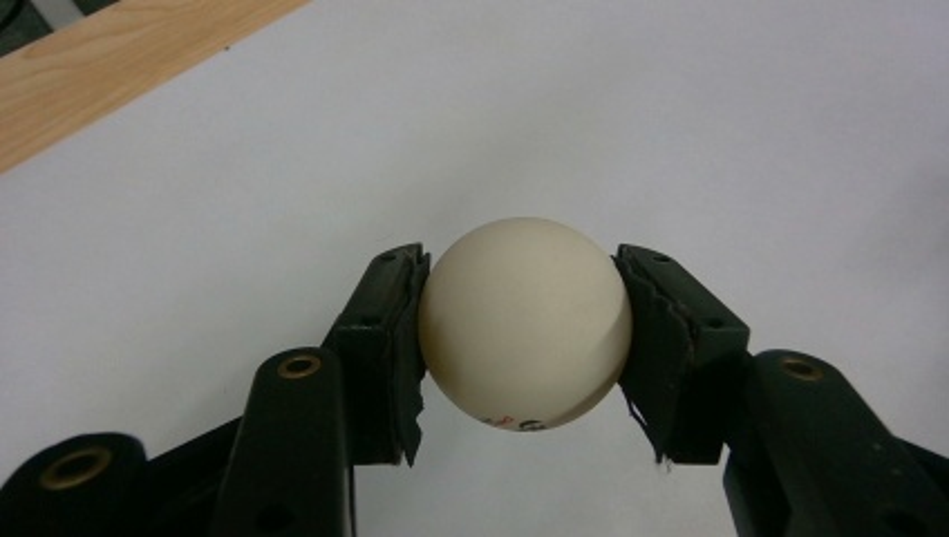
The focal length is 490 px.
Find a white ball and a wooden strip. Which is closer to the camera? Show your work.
White ball: pixel (524, 314), depth ≈ 7.0 cm
Wooden strip: pixel (74, 74), depth ≈ 27.2 cm
Compare the depths: 7.0 < 27.2
Closer: white ball
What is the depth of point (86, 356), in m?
0.193
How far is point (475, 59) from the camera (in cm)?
26.7
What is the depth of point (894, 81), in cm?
27.9
